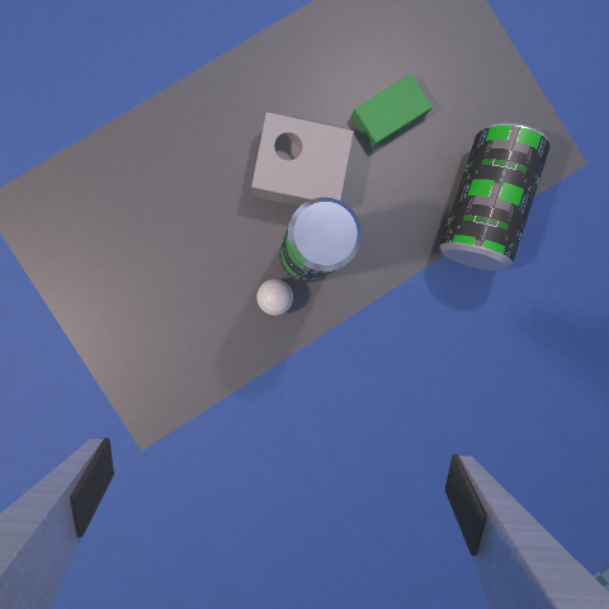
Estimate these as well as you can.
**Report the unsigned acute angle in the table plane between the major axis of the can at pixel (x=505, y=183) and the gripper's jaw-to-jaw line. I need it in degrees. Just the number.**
74

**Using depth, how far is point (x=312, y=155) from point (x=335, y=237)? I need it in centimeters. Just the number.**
13.6

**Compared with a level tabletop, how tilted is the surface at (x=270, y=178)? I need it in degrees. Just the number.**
0

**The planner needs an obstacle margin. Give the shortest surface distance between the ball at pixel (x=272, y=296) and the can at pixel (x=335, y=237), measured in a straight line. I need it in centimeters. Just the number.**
0.8

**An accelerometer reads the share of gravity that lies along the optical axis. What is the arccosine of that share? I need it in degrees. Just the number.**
6

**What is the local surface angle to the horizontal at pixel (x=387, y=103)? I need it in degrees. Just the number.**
0

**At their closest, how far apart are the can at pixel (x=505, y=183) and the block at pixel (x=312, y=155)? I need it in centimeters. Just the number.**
10.3

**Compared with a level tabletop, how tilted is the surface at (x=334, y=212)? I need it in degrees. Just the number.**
0

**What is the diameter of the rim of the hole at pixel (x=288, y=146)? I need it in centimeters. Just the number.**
2.6

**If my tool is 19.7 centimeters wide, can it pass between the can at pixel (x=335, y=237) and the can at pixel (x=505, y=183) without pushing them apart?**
no

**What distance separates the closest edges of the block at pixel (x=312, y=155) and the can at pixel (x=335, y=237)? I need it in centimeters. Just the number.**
2.1

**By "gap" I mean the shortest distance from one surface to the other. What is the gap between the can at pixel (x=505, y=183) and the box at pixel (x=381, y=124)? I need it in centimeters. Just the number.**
5.0

